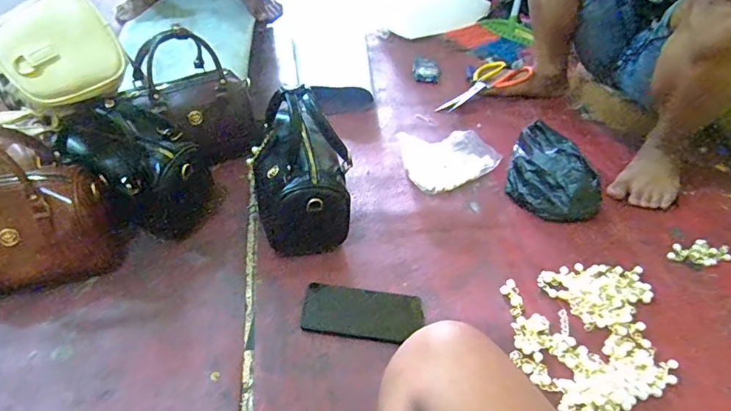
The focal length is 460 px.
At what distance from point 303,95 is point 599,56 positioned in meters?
0.772

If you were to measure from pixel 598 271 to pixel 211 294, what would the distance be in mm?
613

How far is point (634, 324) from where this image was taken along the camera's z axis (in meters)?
0.697

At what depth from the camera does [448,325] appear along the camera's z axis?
499 mm

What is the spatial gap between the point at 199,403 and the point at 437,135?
69.5 centimetres

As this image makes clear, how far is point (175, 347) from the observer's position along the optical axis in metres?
0.591

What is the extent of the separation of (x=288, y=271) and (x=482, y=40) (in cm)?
98.5

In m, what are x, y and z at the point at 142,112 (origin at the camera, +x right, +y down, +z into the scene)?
(-0.364, -0.151, 0.739)

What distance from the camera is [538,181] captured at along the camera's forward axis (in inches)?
34.21

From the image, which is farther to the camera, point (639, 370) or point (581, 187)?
point (581, 187)

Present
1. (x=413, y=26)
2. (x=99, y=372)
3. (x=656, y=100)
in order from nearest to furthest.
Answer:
(x=99, y=372) < (x=656, y=100) < (x=413, y=26)

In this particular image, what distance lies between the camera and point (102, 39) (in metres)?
0.576

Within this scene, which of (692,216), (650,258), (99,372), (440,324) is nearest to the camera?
(440,324)

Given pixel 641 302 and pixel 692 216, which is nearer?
pixel 641 302

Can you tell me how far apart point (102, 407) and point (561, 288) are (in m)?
0.658

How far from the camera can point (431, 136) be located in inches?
39.12

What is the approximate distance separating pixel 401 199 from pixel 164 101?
44.3 centimetres

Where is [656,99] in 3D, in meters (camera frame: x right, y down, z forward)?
(0.628, -0.228, 1.012)

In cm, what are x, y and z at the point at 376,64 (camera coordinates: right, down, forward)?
(2.9, -37.8, 123.6)

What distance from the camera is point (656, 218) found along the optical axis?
0.881 metres

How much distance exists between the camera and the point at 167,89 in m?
0.765

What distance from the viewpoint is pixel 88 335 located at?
603 millimetres

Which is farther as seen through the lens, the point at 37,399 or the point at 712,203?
the point at 712,203
